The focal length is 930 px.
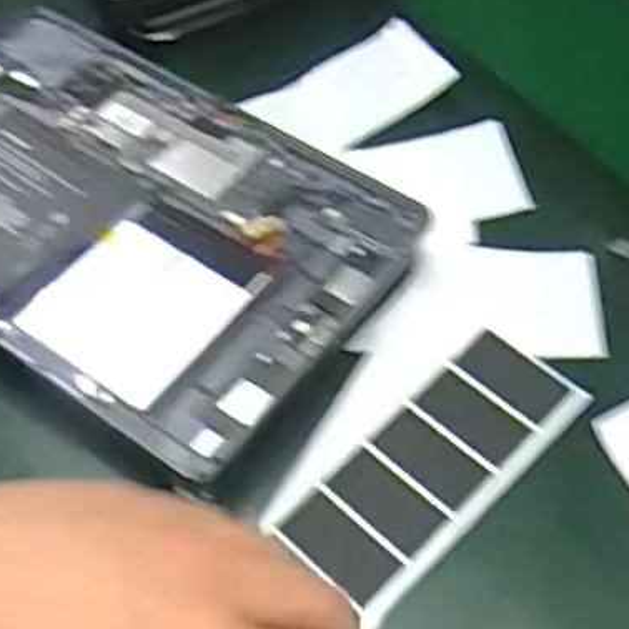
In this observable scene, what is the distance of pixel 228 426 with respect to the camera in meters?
0.360

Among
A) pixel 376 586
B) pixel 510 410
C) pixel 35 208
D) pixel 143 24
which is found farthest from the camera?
pixel 143 24

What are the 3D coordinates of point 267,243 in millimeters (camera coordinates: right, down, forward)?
(-21, -31, 416)

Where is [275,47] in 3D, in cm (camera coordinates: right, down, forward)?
(-2.3, -15.6, 55.0)

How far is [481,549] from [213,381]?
12.5cm

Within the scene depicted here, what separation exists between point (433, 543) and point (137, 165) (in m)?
0.225

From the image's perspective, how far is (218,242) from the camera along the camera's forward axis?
420 millimetres

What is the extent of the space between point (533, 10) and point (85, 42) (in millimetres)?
277

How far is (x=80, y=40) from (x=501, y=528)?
332 millimetres

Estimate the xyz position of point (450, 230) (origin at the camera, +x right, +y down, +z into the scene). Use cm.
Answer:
(6.4, -4.0, 44.2)

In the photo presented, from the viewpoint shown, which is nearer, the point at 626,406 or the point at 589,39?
the point at 626,406

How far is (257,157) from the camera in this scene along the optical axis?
0.448 meters

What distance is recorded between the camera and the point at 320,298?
39.9cm

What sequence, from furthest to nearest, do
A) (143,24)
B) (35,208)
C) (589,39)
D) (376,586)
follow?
(589,39) > (143,24) > (35,208) > (376,586)

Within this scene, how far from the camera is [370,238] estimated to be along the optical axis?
423 mm

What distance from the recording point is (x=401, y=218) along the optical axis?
0.426 metres

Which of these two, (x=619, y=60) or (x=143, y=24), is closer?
(x=143, y=24)

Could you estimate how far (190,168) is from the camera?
445 mm

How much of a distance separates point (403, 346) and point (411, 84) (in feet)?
0.497

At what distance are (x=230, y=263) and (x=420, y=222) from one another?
0.088m

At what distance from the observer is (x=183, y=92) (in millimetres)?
481

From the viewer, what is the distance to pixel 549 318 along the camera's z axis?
421 millimetres

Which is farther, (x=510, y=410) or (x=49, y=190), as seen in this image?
(x=49, y=190)
